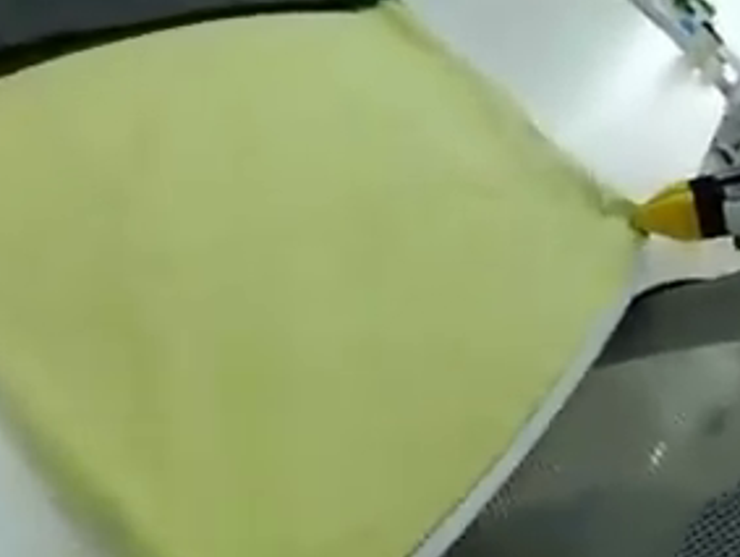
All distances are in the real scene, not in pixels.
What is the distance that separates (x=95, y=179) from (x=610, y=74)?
25.33 inches

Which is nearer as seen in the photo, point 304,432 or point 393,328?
point 304,432

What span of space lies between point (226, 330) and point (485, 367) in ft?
0.344

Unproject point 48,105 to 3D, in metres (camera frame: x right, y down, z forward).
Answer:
(-0.123, -0.075, 0.190)

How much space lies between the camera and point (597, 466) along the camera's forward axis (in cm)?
21.9

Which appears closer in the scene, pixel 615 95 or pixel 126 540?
pixel 126 540

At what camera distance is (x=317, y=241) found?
0.210 m

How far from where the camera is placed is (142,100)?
0.701 feet

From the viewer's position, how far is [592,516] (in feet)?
0.661

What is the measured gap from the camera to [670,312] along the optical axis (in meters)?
0.306

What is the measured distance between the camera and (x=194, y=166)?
20.4 centimetres

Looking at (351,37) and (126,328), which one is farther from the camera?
(351,37)

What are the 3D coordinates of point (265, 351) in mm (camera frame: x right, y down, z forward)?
(-33, 23, 172)

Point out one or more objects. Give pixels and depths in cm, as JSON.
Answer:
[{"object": "yellow cloth", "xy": [241, 294], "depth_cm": 18.0}]

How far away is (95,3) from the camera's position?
23.7cm

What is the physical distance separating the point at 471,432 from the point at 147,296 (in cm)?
12.3

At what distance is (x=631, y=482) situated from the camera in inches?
8.66

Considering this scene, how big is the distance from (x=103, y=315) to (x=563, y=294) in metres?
0.217
